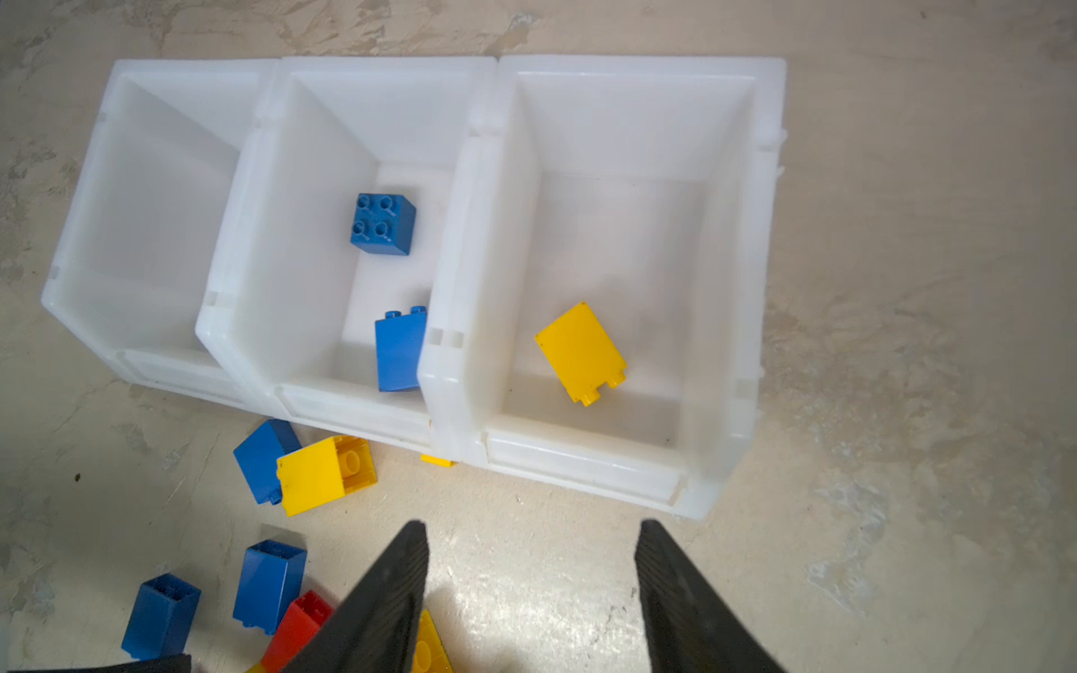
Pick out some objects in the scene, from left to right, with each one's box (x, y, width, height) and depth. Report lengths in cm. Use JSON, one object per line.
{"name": "white plastic bin", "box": [43, 61, 233, 347], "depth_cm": 23.8}
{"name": "blue toy brick", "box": [122, 574, 79, 87], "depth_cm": 24.0}
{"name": "white plastic bin", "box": [197, 58, 299, 392], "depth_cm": 21.4}
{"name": "blue toy brick", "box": [233, 540, 74, 95], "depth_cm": 22.9}
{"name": "blue toy brick", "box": [233, 419, 68, 85], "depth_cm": 24.2}
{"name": "red toy brick", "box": [261, 591, 72, 82], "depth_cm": 22.1}
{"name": "yellow toy brick", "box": [277, 436, 100, 81], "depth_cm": 21.5}
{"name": "blue toy brick", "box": [351, 193, 65, 62], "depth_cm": 23.8}
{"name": "blue toy brick", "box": [375, 306, 52, 85], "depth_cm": 21.3}
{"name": "white plastic bin", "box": [420, 56, 365, 461], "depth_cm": 23.0}
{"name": "yellow toy brick", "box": [535, 302, 92, 105], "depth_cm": 19.2}

